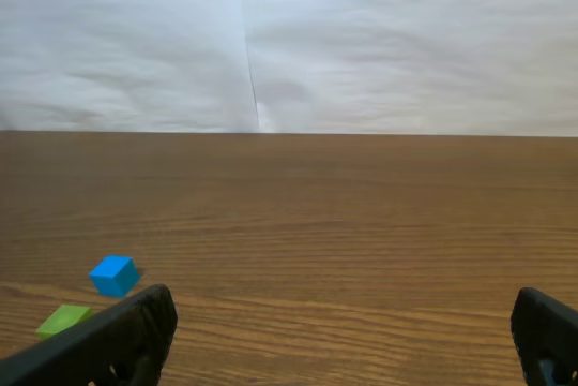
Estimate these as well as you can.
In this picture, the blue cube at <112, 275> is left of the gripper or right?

left

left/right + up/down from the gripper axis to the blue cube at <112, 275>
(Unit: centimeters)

left 21.3 centimeters; down 14.1 centimeters

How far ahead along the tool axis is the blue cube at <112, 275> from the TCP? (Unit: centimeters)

~17.1 centimeters

